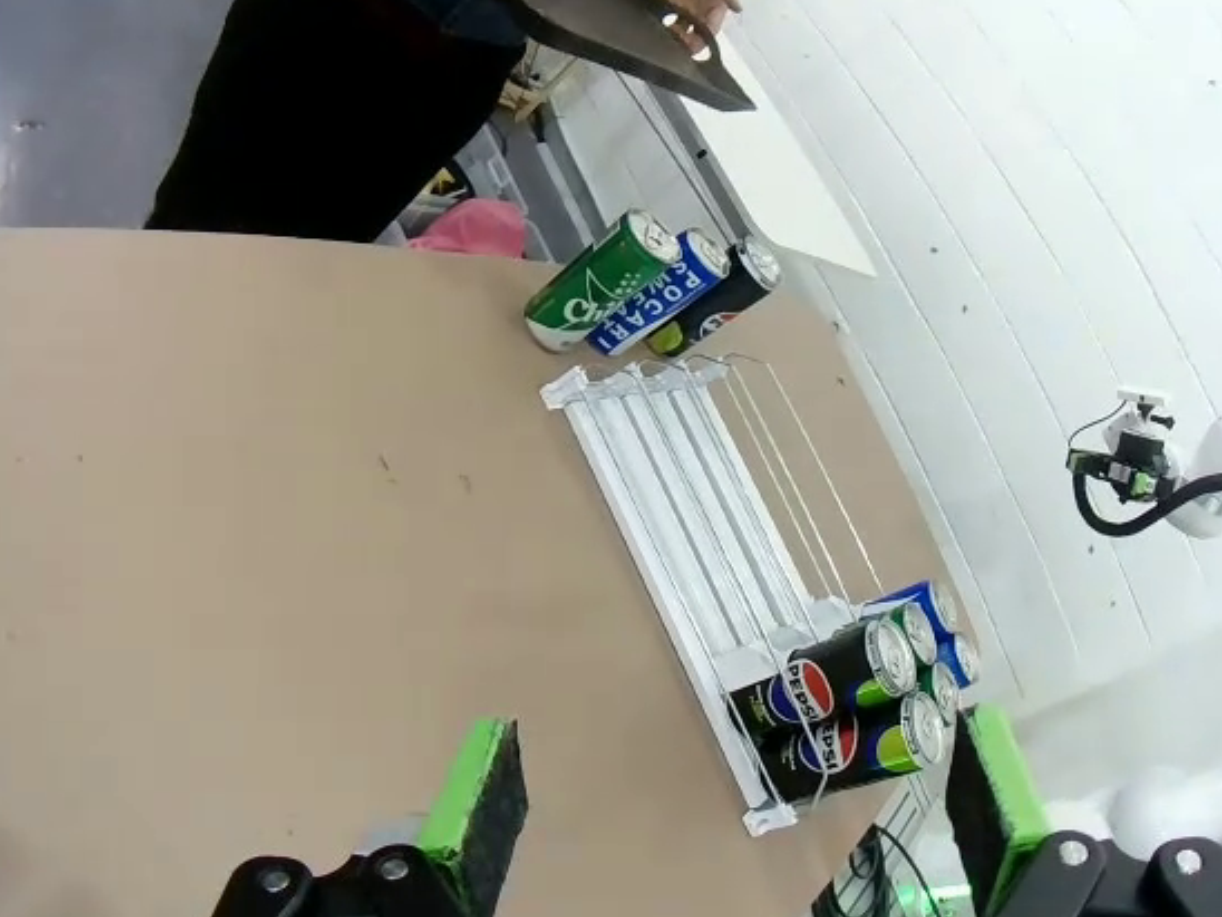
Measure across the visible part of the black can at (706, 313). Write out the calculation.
Physical span ~ 14.3 cm
Endpoints: (665, 355), (771, 249)
Apparent span = sqrt((771 - 665)**2 + (355 - 249)**2) = 150 px
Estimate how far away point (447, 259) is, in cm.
59.9
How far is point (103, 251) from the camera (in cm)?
38.3
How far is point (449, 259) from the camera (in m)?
0.602
